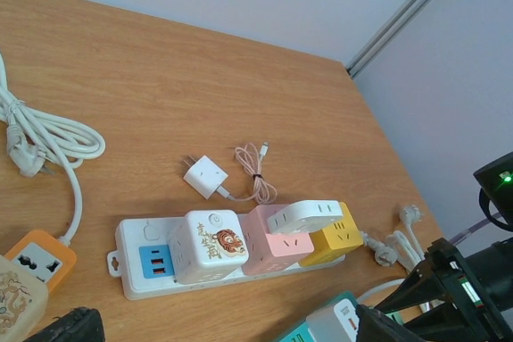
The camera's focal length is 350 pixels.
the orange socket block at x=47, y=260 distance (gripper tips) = 26.0 centimeters.
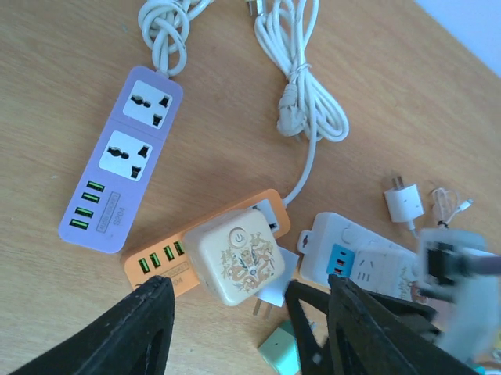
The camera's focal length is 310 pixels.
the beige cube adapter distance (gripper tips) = 12.4 centimeters.
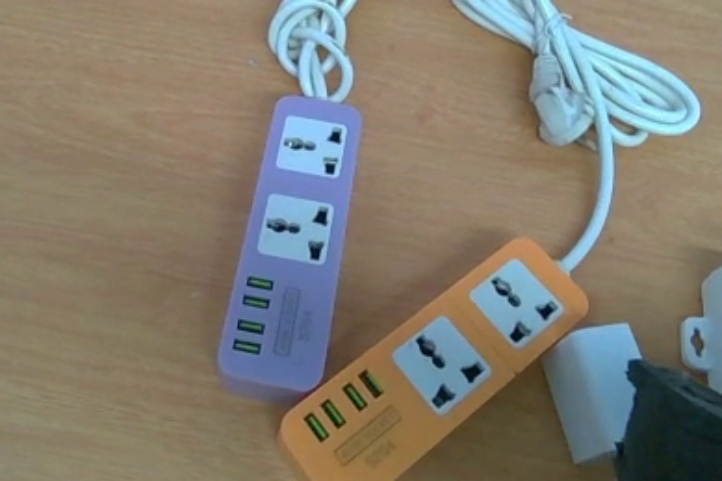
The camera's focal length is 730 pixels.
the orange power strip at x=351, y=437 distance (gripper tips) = 23.7 centimeters.
